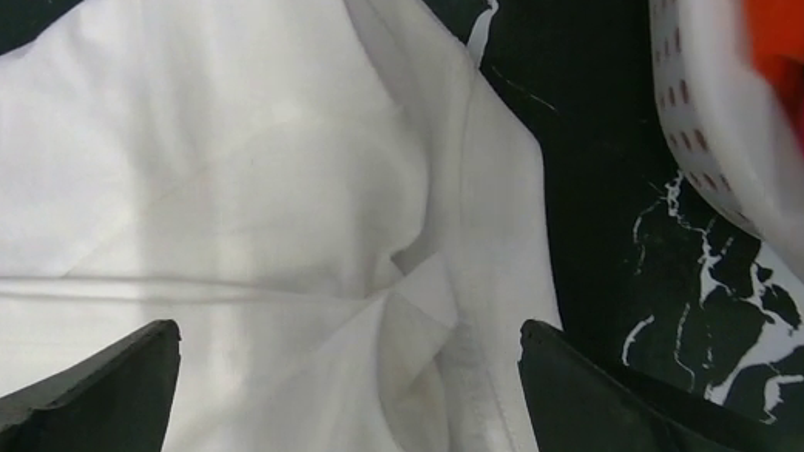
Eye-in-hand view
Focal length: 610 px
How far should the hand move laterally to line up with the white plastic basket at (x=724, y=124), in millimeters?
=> Right: 59 mm.
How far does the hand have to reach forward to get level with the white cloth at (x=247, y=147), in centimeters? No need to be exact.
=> 6 cm.
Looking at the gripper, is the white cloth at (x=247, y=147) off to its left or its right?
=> Left.
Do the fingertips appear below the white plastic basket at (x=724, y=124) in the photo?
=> Yes.
